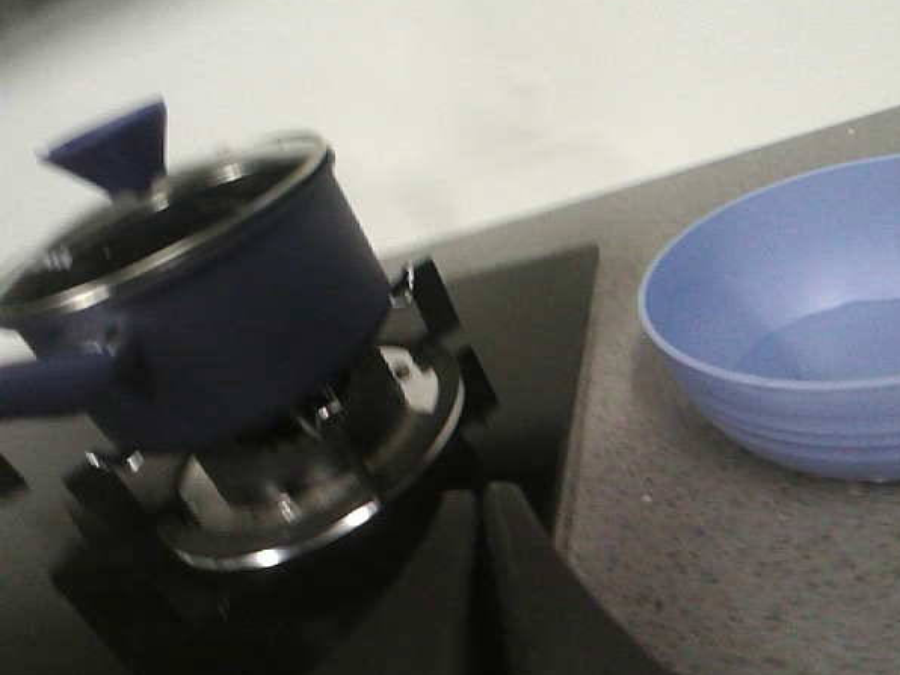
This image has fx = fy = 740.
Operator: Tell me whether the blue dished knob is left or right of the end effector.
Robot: left
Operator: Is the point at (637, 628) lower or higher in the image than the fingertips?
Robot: lower
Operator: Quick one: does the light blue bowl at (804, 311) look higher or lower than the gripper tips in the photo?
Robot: higher
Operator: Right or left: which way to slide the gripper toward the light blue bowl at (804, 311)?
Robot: right
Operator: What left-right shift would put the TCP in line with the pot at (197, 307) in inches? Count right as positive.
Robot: -4.5
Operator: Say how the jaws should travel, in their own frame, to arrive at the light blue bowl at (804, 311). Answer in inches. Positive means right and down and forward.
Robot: 5.6, 1.3, 8.4
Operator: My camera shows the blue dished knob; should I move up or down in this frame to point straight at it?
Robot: up
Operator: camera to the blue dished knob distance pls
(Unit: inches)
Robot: 12.7
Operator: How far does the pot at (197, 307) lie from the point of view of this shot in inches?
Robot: 11.5
